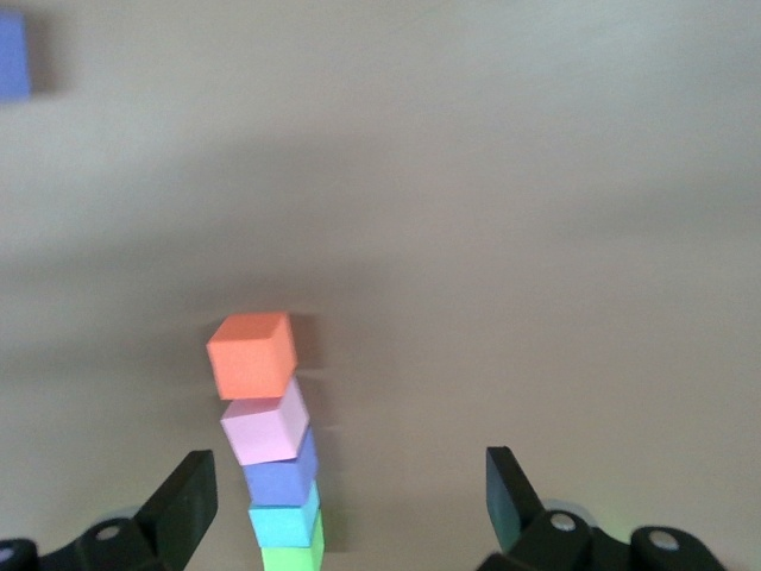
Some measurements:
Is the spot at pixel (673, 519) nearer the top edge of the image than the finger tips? No
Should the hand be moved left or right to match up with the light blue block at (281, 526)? Left
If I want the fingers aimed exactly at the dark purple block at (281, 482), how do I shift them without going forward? Left 9.3cm / down 18.0cm
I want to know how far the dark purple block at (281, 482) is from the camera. ~47.9cm
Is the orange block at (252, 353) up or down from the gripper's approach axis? Down
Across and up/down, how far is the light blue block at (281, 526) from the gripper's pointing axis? Left 9.8cm / down 24.0cm
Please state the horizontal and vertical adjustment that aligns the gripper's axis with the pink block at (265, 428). Left 10.2cm / down 11.1cm
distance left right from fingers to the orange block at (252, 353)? Left 10.8cm
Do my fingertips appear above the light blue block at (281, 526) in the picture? Yes
